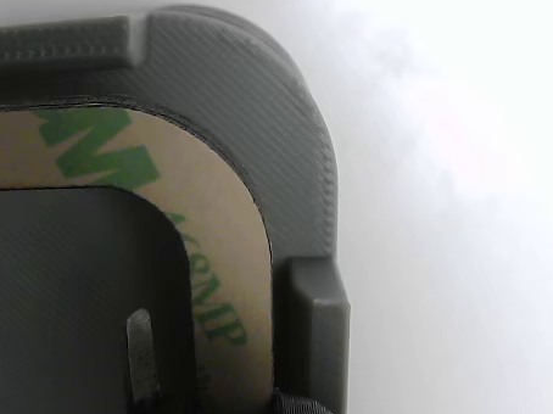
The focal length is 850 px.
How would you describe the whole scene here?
A grey, finely ridged part with raised blocks along its edges fills the left side of the view. A tan strip with green lettering curves around inside its corner, bordering a darker grey area. The right side is a bright, nearly blank white surface.
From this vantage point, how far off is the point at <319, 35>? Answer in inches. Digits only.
7.5
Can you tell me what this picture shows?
It shows a close-up of a grey plastic-looking part with a curved tan strip bearing green print, set against a bright white background.
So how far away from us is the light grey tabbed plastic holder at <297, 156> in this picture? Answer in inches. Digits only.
5.6
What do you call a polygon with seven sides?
A seven-sided polygon is called a heptagon.
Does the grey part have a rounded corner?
Yes, its outer corner is rounded.
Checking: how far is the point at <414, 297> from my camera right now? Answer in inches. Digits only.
8.2
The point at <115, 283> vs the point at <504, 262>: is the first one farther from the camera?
No.
